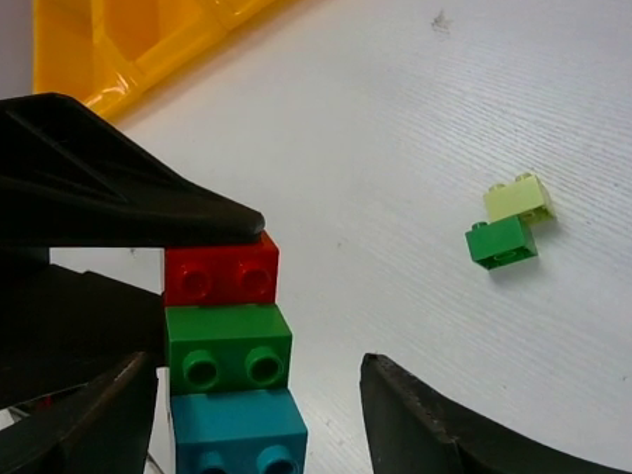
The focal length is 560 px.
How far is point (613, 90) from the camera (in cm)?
32.5
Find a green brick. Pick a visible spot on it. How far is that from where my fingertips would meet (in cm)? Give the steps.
Where the fingertips would meet: pixel (256, 363), depth ≈ 14.9 cm
Green brick: pixel (222, 348), depth ≈ 13.6 cm
Forward = object depth - fingertip depth = 13.6 - 14.9 = -1.3 cm
Right of the fingertips ≈ -0.8 cm
Down from the fingertips ≈ -0.6 cm
Total distance = sqrt(forward^2 + right^2 + down^2) = sqrt((-1.3)^2 + (-0.8)^2 + (-0.6)^2) = 1.6 cm
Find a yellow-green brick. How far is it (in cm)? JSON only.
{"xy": [521, 197], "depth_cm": 31.9}
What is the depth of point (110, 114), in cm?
61.1
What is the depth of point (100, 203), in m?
0.138
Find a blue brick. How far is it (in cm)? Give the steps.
Pixel: (240, 442)
Opposite edges: (176, 469), (303, 464)
Size in pixels = sqrt((303 - 176)^2 + (469 - 464)^2) = 127 px
Real size ≈ 3.0 cm
Distance from the camera = focal length * real size / size in pixels = 560 * 3.0 / 127 = 13.2 cm
